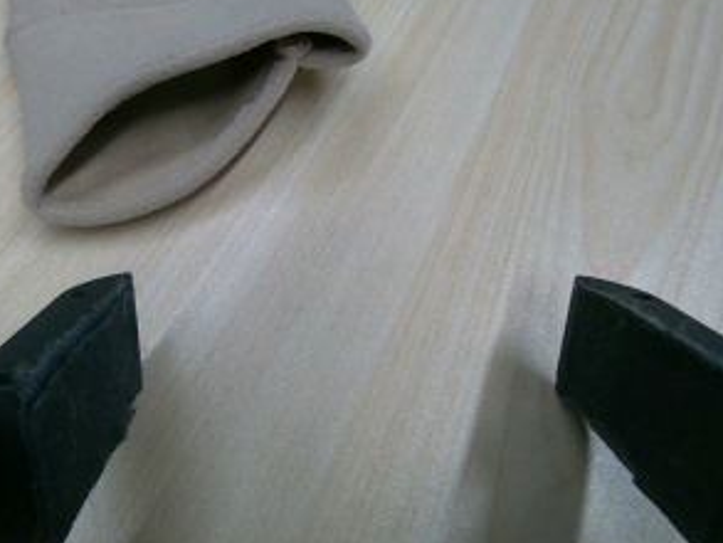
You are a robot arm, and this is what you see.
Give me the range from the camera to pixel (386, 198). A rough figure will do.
Around 0.13 m
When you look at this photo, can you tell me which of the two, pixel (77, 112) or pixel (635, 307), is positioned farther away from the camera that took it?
Pixel (77, 112)
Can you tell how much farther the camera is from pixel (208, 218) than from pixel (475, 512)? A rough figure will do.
Around 0.02 m
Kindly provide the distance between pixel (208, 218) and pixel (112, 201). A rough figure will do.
Around 0.02 m
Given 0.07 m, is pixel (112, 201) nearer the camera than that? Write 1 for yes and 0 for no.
0
